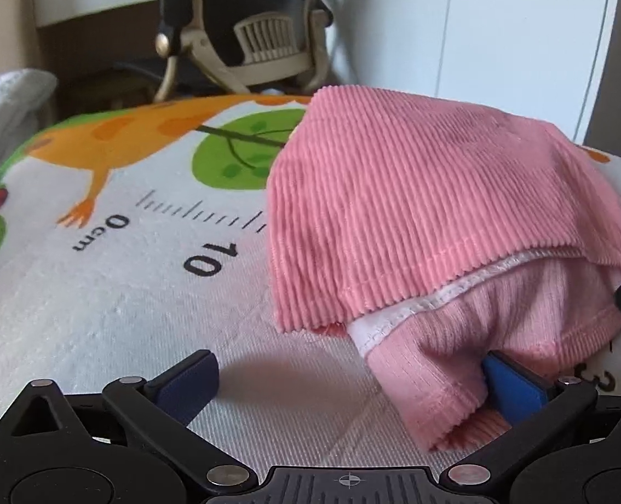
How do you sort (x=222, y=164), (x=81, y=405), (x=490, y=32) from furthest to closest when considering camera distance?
(x=490, y=32)
(x=222, y=164)
(x=81, y=405)

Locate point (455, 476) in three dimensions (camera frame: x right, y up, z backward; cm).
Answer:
(2.4, -3.8, -5.8)

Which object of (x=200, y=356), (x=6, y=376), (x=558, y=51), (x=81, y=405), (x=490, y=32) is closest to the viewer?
(x=81, y=405)

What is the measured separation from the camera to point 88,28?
1132mm

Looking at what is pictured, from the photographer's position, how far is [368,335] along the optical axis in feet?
0.47

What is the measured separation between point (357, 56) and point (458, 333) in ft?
3.79

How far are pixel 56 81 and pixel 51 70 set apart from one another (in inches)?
11.12

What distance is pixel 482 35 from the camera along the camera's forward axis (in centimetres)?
71.9

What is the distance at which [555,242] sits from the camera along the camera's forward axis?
140 mm

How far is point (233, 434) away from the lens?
138 millimetres

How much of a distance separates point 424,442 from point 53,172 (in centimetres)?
36.9

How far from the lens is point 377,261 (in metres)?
0.16

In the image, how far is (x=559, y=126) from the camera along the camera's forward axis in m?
0.64

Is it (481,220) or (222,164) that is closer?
(481,220)

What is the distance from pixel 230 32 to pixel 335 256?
0.89m

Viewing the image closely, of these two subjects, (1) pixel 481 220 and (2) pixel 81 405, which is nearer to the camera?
(2) pixel 81 405

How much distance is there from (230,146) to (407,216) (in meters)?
0.23

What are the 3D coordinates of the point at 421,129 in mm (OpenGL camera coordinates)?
(55, 62, -195)

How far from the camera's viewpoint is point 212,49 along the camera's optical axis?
82.2 centimetres

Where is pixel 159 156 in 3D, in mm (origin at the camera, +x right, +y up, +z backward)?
(-134, 83, -337)

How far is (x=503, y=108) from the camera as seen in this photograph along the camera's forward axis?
0.74m

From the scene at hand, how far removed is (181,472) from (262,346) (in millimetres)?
107

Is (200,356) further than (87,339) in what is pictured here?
No
